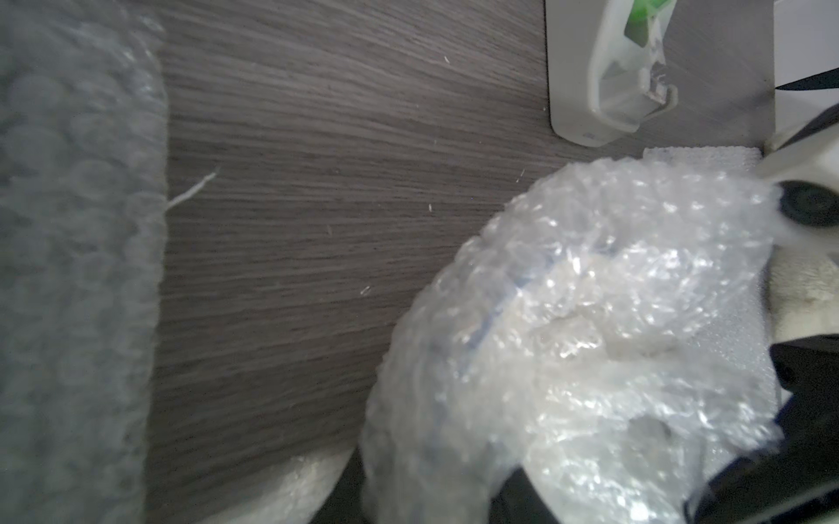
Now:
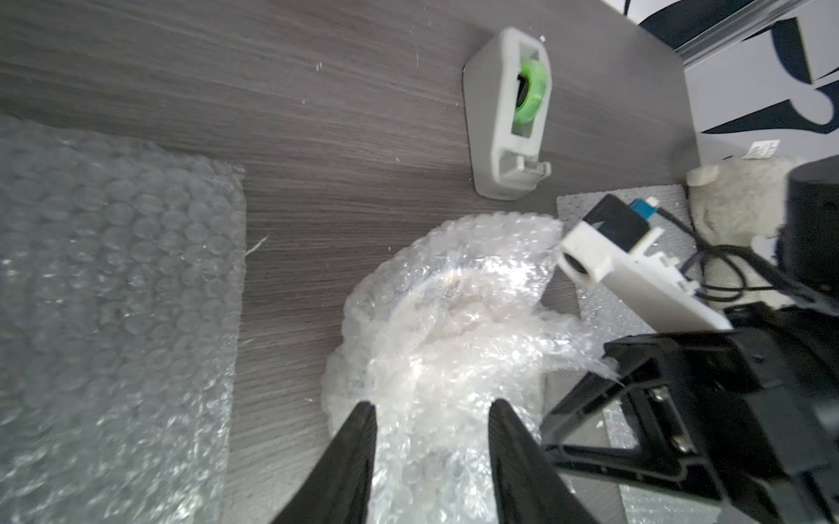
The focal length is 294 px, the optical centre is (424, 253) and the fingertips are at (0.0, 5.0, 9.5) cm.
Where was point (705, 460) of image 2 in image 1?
out of view
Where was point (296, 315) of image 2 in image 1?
[274, 319]
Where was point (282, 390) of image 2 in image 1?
[250, 449]
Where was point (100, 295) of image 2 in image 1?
out of view
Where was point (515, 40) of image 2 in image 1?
out of view
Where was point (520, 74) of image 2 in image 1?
out of view
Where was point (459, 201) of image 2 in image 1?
[529, 140]
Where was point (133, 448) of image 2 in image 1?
out of view
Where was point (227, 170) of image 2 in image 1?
[117, 17]
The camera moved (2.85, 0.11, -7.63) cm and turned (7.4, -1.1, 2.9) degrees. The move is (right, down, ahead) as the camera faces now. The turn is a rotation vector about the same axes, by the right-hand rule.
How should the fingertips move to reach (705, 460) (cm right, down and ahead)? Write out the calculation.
Match in image 1: out of view, so can't triangulate
Estimated depth ≈ 12.4 cm
Right of the camera ≈ 11.9 cm
Down from the camera ≈ 8.2 cm
Offset = (right, down, depth) − fingertips = (11.9, 8.2, 12.4) − (0.0, 5.0, 9.5) = (11.9, 3.2, 2.9) cm
Would the fingertips close on that exact spot? no
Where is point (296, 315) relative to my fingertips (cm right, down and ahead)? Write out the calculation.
Match in image 1: (274, 319)
Lens distortion: small
Corrected for the turn = (274, 319) rotated by (-7.4, 1.1, -2.9) degrees = (280, 367)
Parallax in y = 367 − 315 = 52 px
Pixels from centre = 367 − 253 = 114 px
Depth = (focal length × move down − pixels from centre × move ahead) / parallax = (294 × 0.11 − 114 × (-7.63)) / 52 = (32.34 − (-869.82)) / 52 = 902.16 / 52 = 17.3 cm
Right of the camera ≈ -7.6 cm
Down from the camera ≈ 3.4 cm
Offset = (right, down, depth) − fingertips = (-7.6, 3.4, 17.3) − (0.0, 5.0, 9.5) = (-7.6, -1.6, 7.8) cm
Would the fingertips close on that exact spot? no
